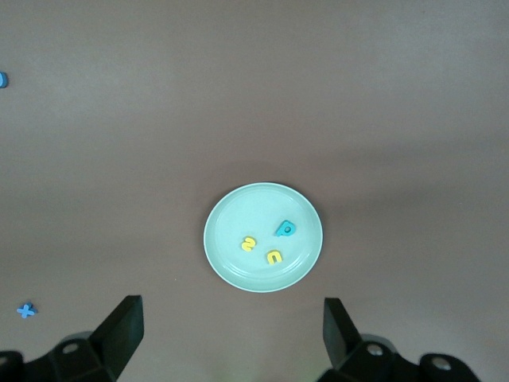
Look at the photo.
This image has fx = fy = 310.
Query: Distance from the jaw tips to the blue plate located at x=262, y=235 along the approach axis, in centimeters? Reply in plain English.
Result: Moving straight along its axis, the tool tip reaches the level of the blue plate located at x=262, y=235 after 36.5 cm.
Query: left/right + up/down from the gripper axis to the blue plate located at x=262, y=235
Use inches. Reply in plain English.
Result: To center the blue plate located at x=262, y=235 on the tool axis, the gripper moves 1.0 in to the right and 2.2 in down.
